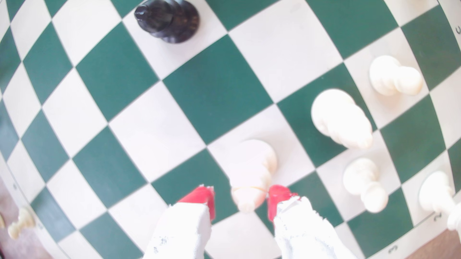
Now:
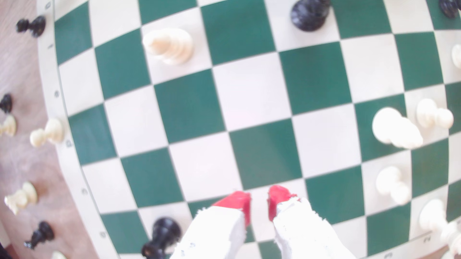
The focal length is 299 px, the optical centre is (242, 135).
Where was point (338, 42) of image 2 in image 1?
[226, 35]
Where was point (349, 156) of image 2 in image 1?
[298, 166]
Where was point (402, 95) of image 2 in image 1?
[341, 65]
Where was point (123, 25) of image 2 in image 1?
[28, 110]
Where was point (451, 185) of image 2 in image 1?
[450, 149]
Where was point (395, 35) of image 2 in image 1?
out of view
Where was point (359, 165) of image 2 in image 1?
[315, 172]
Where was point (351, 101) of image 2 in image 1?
[272, 102]
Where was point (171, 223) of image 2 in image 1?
out of view
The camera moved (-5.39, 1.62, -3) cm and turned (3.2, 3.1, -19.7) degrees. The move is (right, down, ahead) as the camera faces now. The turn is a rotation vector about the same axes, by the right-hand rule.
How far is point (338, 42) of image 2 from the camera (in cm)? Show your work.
In image 1: (226, 35)
Lens distortion: too large to triangulate
Depth ≈ 15.4 cm
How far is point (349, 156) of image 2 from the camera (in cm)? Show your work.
In image 1: (298, 166)
Lens distortion: too large to triangulate
Depth ≈ 16.7 cm
